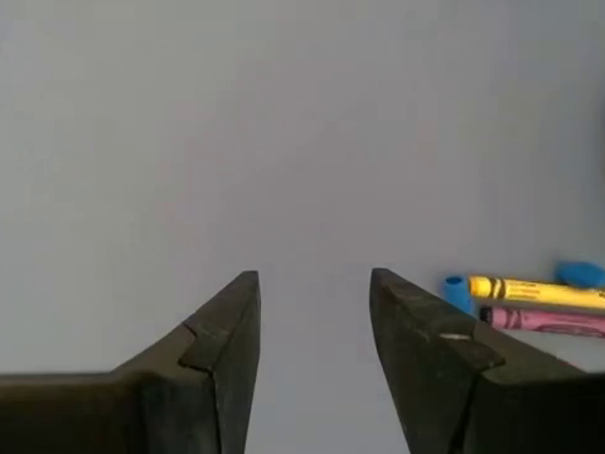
<question>Which side should I shove the pink crayon located at (507, 319) from, right or left, so it slides out of the frame across the closer side edge?</question>
<answer>left</answer>
<question>If the yellow crayon located at (487, 288) swapped spots with whatever lies at the centre of the frame, would the centre item head right or left?</question>
<answer>right</answer>
<question>If the camera image were accidentally flipped horizontally once, which side of the gripper would the pink crayon located at (507, 319) be on, right or left?</question>
<answer>left</answer>
